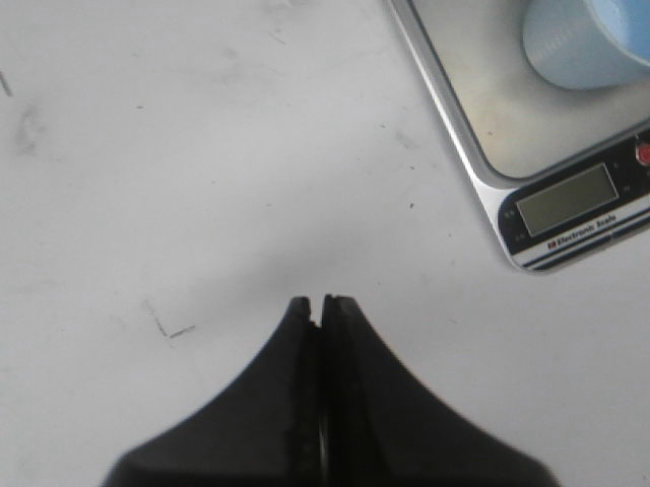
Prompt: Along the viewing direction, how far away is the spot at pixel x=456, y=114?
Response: Looks like 10.5 inches.

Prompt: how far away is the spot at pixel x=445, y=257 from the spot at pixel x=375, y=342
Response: roughly 8.6 inches

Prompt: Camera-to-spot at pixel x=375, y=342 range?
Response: The depth is 3.7 inches.

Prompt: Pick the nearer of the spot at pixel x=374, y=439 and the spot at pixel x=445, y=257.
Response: Pretty sure it's the spot at pixel x=374, y=439.

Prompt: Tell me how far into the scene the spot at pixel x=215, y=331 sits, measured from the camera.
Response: Around 11.9 inches.

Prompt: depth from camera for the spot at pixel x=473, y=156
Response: The camera is 10.7 inches from the spot at pixel x=473, y=156.

